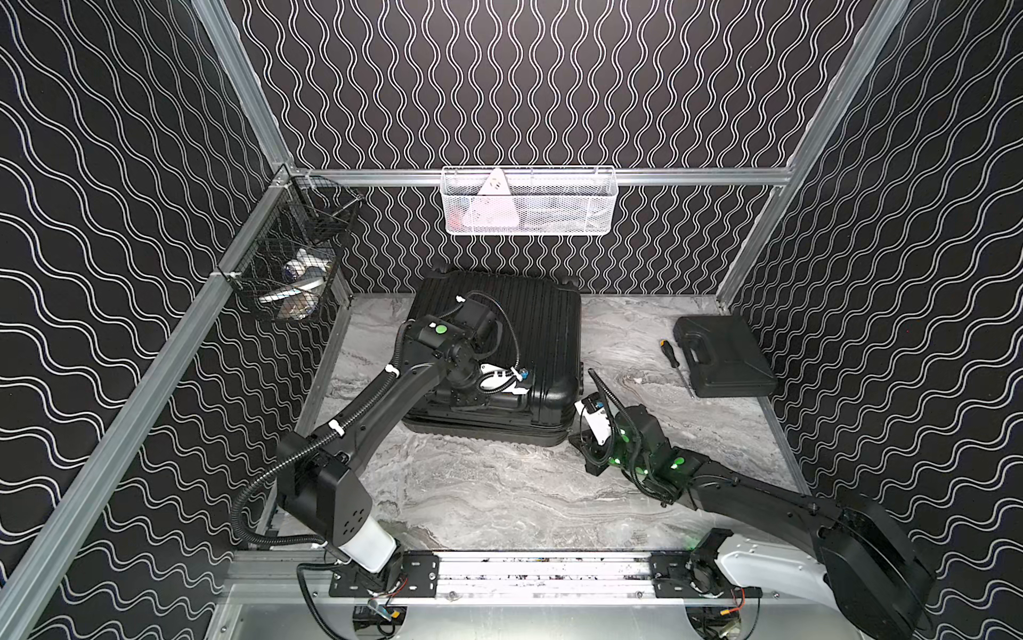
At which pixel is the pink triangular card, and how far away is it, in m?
(494, 207), 0.885 m
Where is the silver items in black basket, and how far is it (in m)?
(303, 276), 0.875 m
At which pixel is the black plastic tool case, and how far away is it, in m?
(723, 355), 1.020 m
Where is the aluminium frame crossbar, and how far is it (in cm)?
(300, 175), 92.7 cm
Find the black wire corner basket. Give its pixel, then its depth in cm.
(284, 267), 85.5 cm
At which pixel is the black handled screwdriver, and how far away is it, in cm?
(668, 349), 107.9 cm
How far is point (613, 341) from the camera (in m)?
1.12
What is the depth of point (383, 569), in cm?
64.4
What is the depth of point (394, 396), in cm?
49.0
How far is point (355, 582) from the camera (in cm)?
74.6
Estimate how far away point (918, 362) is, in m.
0.64
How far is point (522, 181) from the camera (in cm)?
93.3
